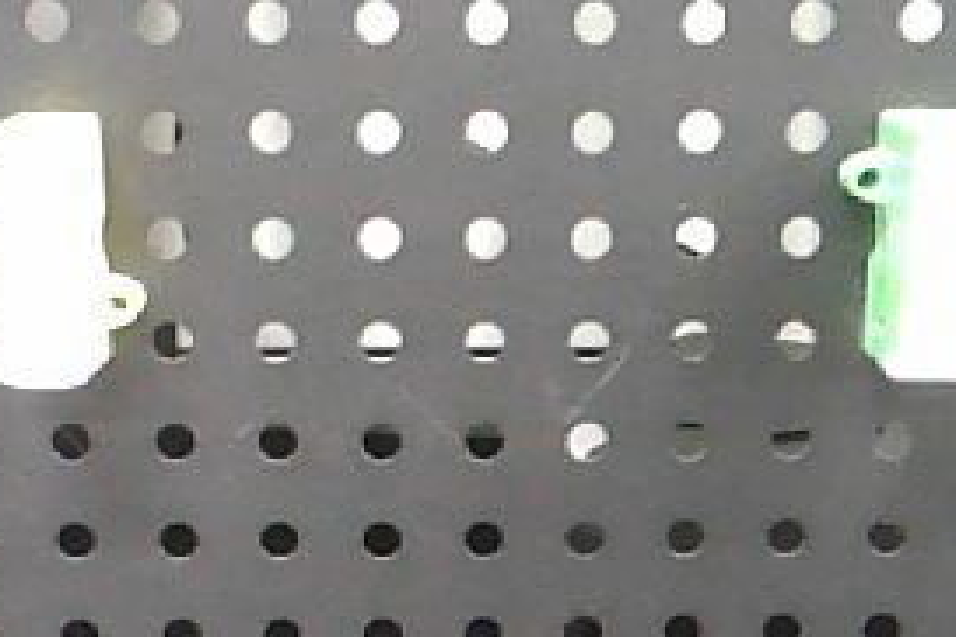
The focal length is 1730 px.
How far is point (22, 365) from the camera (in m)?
0.244
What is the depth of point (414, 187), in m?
0.256
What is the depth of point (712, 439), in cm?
26.8
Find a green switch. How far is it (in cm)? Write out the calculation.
Position in the image: (922, 243)
Edges: (919, 110), (919, 379)
Size in pixels = 379 - 110 = 269 px
True size ~ 3.9 cm
Distance from the camera = focal length * true size / size in pixels = 1730 * 3.9 / 269 = 25.1 cm
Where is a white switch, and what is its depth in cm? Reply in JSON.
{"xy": [43, 243], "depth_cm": 24.1}
